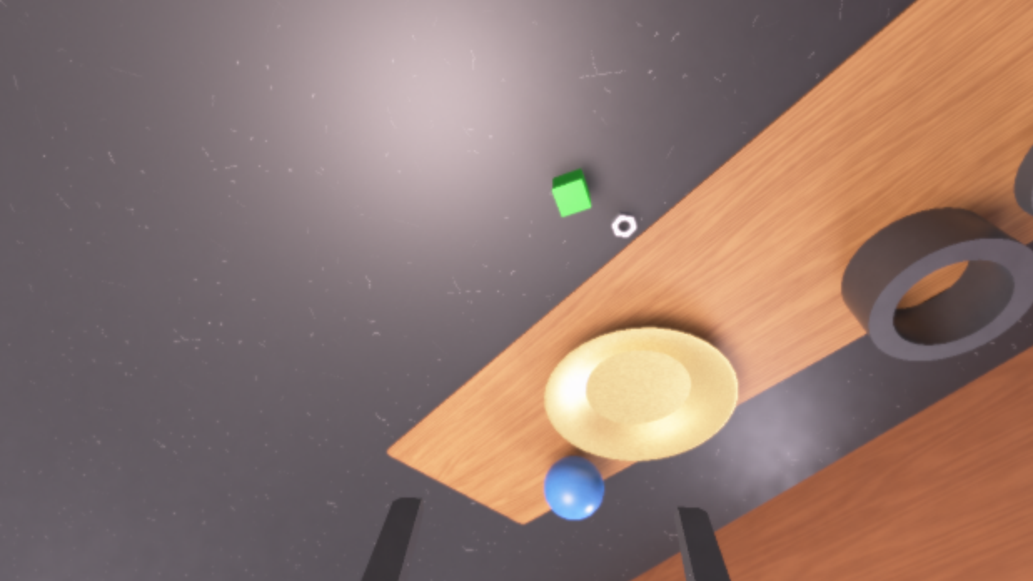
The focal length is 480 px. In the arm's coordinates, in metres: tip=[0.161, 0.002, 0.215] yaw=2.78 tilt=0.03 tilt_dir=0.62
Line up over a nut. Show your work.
Nut: pixel (623, 229)
Where the gripper would land: (564, 148)
Error right in the image ~ 0.049 m
Error up in the image ~ -0.062 m
Image right, in the arm's axes = (cos(yaw), sin(yaw)) = (cos(2.78), sin(2.78)) = (-0.935, 0.354)
Image up, in the arm's axes = (-sin(yaw), cos(yaw)) = (-0.354, -0.935)
Move = error right * image right + error up * image up = 0.049 * (-0.935, 0.354) + (-0.062) * (-0.354, -0.935) = (-0.024, 0.075) m
Goal = tip + move = (0.161, 0.002) + (-0.024, 0.075) = (0.137, 0.077) m
Length of the move = sqrt((-0.024)**2 + 0.075**2) = 0.079 m
Lined up before moving (within 0.02 m)? 0.079 >= 0.02, so no
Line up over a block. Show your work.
Block: pixel (571, 192)
Where the gripper would land: (564, 148)
Error right in the image ~ 0.007 m
Error up in the image ~ -0.024 m
Image right, in the arm's axes = (cos(yaw), sin(yaw)) = (cos(2.78), sin(2.78)) = (-0.935, 0.354)
Image up, in the arm's axes = (-sin(yaw), cos(yaw)) = (-0.354, -0.935)
Move = error right * image right + error up * image up = 0.007 * (-0.935, 0.354) + (-0.024) * (-0.354, -0.935) = (0.002, 0.025) m
Goal = tip + move = (0.161, 0.002) + (0.002, 0.025) = (0.163, 0.027) m
Length of the move = sqrt(0.002**2 + 0.025**2) = 0.025 m
Lined up before moving (within 0.02 m)? 0.025 >= 0.02, so no
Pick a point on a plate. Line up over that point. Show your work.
Plate: pixel (641, 394)
Where the gripper would land: (564, 148)
Error right in the image ~ 0.086 m
Error up in the image ~ -0.241 m
Image right, in the arm's axes = (cos(yaw), sin(yaw)) = (cos(2.78), sin(2.78)) = (-0.935, 0.354)
Image up, in the arm's axes = (-sin(yaw), cos(yaw)) = (-0.354, -0.935)
Move = error right * image right + error up * image up = 0.086 * (-0.935, 0.354) + (-0.241) * (-0.354, -0.935) = (0.005, 0.256) m
Goal = tip + move = (0.161, 0.002) + (0.005, 0.256) = (0.166, 0.258) m
Length of the move = sqrt(0.005**2 + 0.256**2) = 0.256 m
Lined up before moving (within 0.02 m)? 0.256 >= 0.02, so no
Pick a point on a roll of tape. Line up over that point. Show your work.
Roll of tape: pixel (955, 309)
Where the gripper would land: (564, 148)
Error right in the image ~ 0.315 m
Error up in the image ~ -0.113 m
Image right, in the arm's axes = (cos(yaw), sin(yaw)) = (cos(2.78), sin(2.78)) = (-0.935, 0.354)
Image up, in the arm's axes = (-sin(yaw), cos(yaw)) = (-0.354, -0.935)
Move = error right * image right + error up * image up = 0.315 * (-0.935, 0.354) + (-0.113) * (-0.354, -0.935) = (-0.255, 0.217) m
Goal = tip + move = (0.161, 0.002) + (-0.255, 0.217) = (-0.094, 0.219) m
Length of the move = sqrt((-0.255)**2 + 0.217**2) = 0.335 m
Lined up before moving (within 0.02 m)? 0.335 >= 0.02, so no
